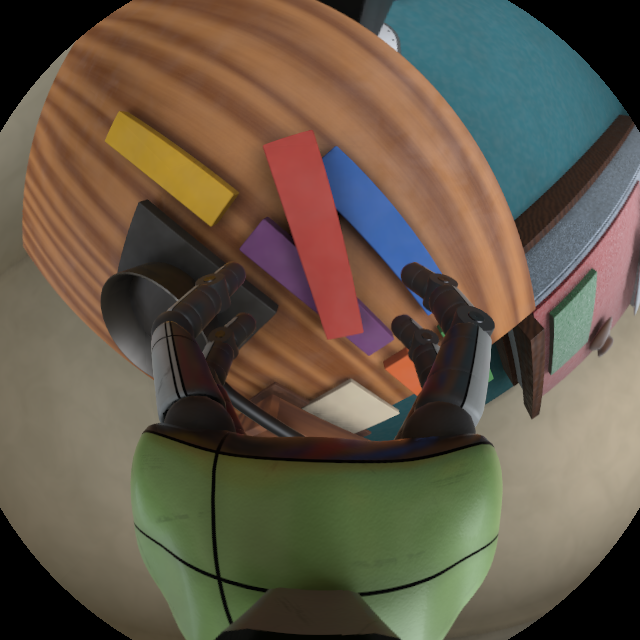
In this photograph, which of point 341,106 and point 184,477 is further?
point 341,106

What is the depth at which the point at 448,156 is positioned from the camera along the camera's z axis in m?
0.164

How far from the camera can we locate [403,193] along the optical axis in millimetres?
196

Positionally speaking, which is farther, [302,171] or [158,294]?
[158,294]

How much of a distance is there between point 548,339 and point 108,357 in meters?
3.173

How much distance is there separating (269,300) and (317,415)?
0.267 meters

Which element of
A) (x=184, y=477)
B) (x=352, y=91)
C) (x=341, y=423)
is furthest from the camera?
(x=341, y=423)

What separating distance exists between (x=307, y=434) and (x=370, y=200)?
350mm

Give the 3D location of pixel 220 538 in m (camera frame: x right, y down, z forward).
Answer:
(-0.013, 0.030, 0.018)

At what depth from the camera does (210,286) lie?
0.096 metres

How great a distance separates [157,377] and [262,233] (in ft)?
0.626

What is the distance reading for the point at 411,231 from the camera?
8.00 inches

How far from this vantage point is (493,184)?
0.564 ft

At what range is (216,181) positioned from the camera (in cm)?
17.5

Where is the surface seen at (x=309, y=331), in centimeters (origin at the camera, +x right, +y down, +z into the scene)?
(-1.4, 1.6, 30.6)

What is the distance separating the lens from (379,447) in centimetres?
3.6

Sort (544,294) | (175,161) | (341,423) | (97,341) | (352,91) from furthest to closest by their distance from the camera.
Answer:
(97,341), (544,294), (341,423), (175,161), (352,91)

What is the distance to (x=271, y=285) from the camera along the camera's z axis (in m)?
0.266

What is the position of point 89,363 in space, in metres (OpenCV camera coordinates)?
(-2.007, 0.379, 1.174)

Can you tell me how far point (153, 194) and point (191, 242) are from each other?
0.093 meters

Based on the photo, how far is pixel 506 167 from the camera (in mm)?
675

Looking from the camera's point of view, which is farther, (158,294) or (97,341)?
(97,341)

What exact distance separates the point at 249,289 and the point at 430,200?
225mm
